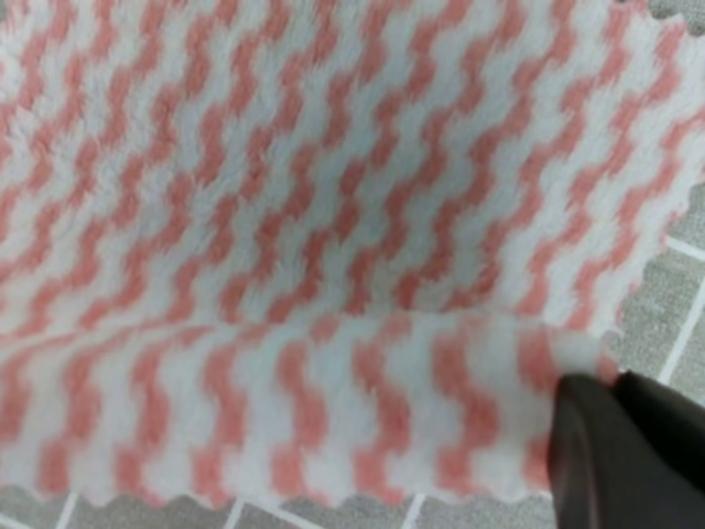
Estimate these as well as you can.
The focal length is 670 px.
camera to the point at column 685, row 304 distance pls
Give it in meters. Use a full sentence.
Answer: The estimated depth of the point at column 685, row 304 from the camera is 0.178 meters.
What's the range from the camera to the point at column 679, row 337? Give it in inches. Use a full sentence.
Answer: The point at column 679, row 337 sits 7.1 inches from the camera.
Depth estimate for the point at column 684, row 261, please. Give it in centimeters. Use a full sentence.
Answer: The point at column 684, row 261 is at a depth of 17.8 centimeters.
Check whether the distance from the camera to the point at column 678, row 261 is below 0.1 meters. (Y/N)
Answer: N
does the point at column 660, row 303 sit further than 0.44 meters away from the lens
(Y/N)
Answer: N
